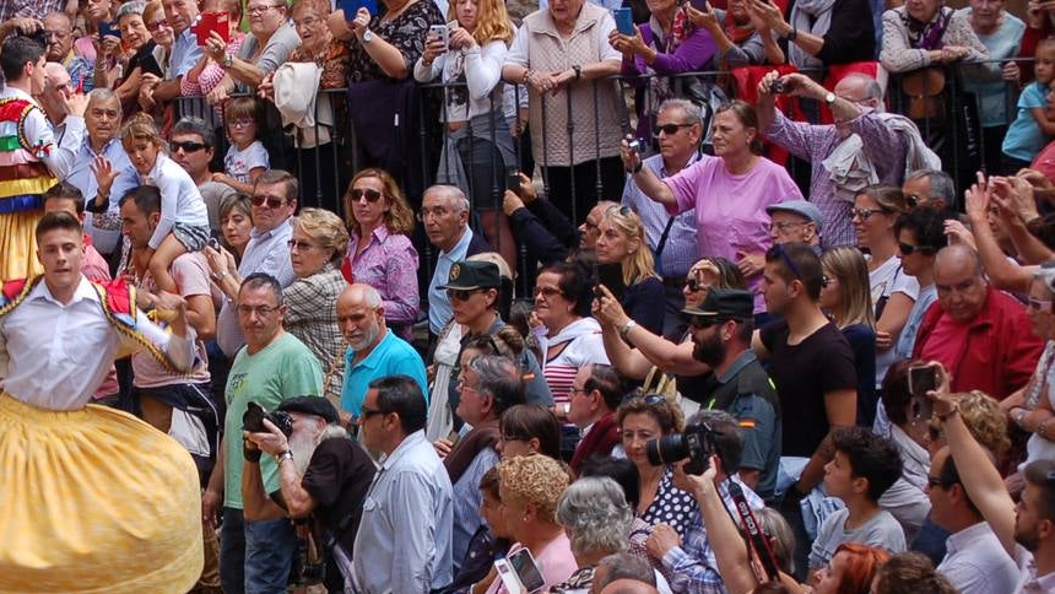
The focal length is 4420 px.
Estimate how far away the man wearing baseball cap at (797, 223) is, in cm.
1844.5
